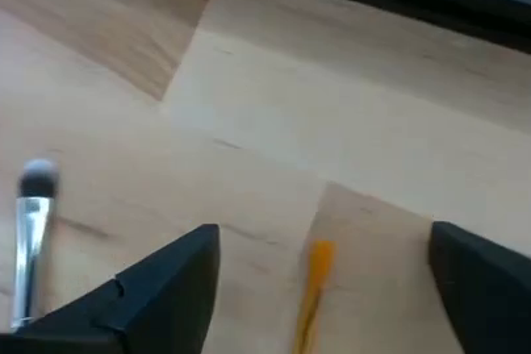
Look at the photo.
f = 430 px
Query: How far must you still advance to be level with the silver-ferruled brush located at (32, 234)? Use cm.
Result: 1.1
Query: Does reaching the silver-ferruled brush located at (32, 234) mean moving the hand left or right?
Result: left
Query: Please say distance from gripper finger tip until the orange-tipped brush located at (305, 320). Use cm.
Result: 2.2
